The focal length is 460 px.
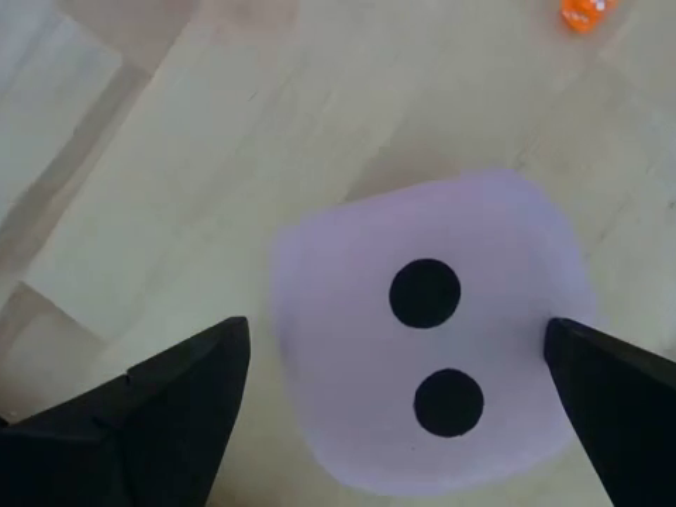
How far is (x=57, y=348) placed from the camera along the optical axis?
8.40 inches

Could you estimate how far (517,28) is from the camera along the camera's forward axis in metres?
0.180

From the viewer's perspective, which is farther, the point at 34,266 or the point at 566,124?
the point at 34,266

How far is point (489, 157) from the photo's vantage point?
18.7 cm

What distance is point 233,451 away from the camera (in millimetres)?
213

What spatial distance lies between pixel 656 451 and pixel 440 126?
144 millimetres

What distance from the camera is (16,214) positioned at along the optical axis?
20.7 cm

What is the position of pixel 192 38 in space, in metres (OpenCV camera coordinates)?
(-0.060, -0.089, 0.191)

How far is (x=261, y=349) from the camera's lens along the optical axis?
0.675 feet

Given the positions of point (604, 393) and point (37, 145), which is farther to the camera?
point (37, 145)

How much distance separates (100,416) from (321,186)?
0.471 feet

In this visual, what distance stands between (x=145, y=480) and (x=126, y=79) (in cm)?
17.9

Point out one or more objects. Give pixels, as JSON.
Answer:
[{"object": "pink die", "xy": [431, 330]}]

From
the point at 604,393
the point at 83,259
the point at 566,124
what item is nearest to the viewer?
the point at 604,393

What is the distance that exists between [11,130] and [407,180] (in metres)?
0.174

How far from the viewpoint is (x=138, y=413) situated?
0.209ft

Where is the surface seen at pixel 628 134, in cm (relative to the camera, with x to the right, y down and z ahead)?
(11.9, -4.9, 18.2)

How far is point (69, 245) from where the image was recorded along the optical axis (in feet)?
0.678
